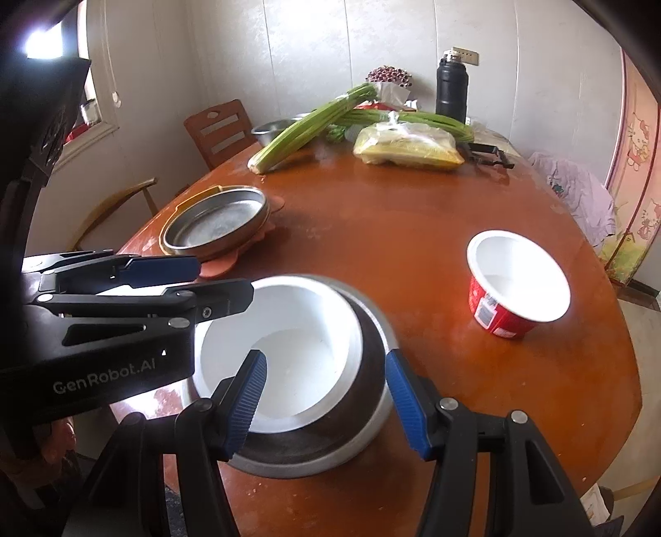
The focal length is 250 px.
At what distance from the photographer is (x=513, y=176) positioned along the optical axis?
42.9 cm

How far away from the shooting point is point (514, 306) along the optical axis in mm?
148

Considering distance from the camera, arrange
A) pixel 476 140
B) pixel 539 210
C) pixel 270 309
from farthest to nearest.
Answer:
pixel 476 140
pixel 539 210
pixel 270 309

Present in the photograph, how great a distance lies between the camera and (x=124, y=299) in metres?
0.070

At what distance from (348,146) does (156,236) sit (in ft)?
1.541

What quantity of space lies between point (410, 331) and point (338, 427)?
0.377 feet

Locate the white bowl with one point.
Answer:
(298, 351)

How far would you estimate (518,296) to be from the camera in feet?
0.687

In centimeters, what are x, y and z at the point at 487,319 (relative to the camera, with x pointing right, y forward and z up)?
(13.8, 18.7, -2.7)

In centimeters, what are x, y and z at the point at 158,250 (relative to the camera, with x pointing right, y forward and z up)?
(-26.9, 33.6, 6.1)

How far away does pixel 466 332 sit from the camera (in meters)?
0.199

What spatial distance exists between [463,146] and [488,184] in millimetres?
193

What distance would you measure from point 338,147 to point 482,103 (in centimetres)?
89.2

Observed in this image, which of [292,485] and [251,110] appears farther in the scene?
[251,110]

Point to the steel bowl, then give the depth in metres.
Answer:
[372, 392], 0.134 metres

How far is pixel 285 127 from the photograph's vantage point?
0.591m

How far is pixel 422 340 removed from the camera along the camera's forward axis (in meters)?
0.200

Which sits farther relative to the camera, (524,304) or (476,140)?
(476,140)

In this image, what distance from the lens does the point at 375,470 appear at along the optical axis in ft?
0.446
